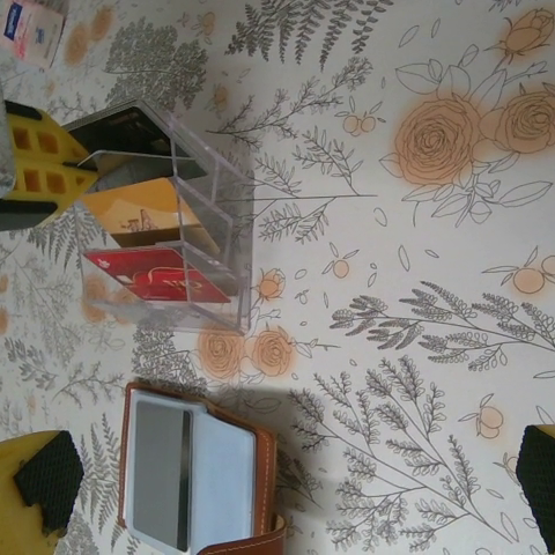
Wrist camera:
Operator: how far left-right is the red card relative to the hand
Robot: 8.7 cm to the left
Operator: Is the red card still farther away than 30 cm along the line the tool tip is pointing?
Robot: No
